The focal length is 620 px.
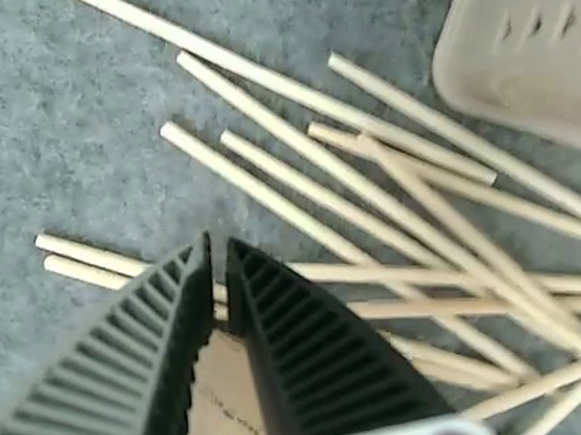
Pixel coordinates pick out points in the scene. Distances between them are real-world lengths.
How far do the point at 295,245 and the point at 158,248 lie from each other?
0.05 metres

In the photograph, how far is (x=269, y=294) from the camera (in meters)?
0.11

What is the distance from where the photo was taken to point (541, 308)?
0.759ft

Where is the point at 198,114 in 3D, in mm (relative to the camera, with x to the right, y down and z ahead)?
(-31, -34, 203)

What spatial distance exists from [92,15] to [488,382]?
0.631 feet

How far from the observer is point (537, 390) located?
0.24m

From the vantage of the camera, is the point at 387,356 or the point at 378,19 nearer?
the point at 387,356

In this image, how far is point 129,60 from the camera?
0.20 meters

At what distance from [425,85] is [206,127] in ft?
0.25

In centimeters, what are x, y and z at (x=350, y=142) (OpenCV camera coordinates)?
(2.0, -2.5, 20.7)

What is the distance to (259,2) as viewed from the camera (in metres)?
0.20

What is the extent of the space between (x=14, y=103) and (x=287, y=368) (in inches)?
5.71

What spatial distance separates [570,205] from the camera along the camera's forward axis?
215 millimetres

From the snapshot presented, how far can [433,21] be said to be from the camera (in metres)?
0.21

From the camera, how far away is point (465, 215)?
22.0 centimetres

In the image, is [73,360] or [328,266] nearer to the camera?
[73,360]

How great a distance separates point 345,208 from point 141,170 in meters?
0.07

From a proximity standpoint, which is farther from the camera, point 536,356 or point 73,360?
point 536,356

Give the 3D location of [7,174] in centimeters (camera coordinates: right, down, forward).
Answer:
(-9.4, -1.4, 20.3)

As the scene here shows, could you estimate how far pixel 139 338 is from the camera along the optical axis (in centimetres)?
10.1

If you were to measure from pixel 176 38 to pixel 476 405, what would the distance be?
17.5 cm
